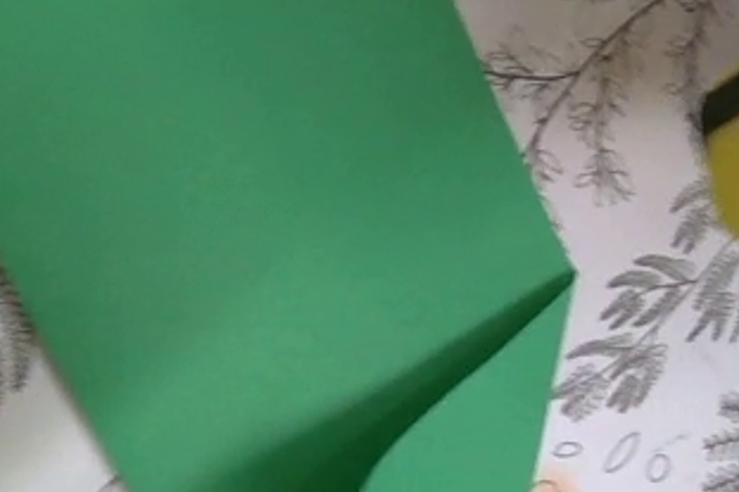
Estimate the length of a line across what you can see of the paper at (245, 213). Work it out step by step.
True size ≈ 9.5 cm
Opposite edges: (39, 332), (484, 76)
Size in the image = √((484 − 39)² + (332 − 76)²) = 513 px
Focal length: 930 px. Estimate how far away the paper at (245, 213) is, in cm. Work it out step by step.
Distance = focal length × true size ÷ size in the image = 930 × 9.5 ÷ 513 = 17.2 cm
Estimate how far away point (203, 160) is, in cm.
15.5
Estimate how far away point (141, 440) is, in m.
0.149
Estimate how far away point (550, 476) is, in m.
0.192
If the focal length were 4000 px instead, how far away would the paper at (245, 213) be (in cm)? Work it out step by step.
Distance = focal length × true size ÷ size in the image = 4000 × 9.5 ÷ 513 = 74.1 cm
